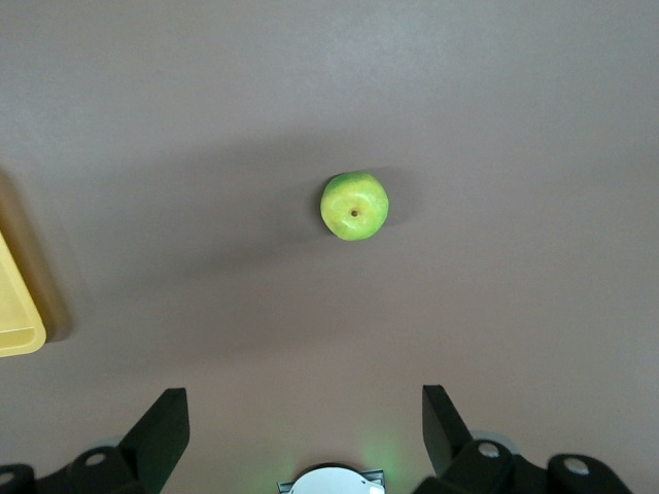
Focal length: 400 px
1. Is the apple @ (353,206) or is the spot at (219,273) the farther one from the camera?
the spot at (219,273)
2. How far off is the spot at (516,175) from whoever took this picture in centimetres?
50.4 cm
3. Is the tray @ (15,309) more distant from the camera than 30 cm?
yes
4. what is distance of the spot at (551,95) to the camera
Answer in centimetres.
46.9 cm
5. Report the depth value at the spot at (2,182). Answer in centimetres.
49.4 cm
6. Give me the range from the camera to the spot at (285,225). Answer in centimetres.
52.4 cm
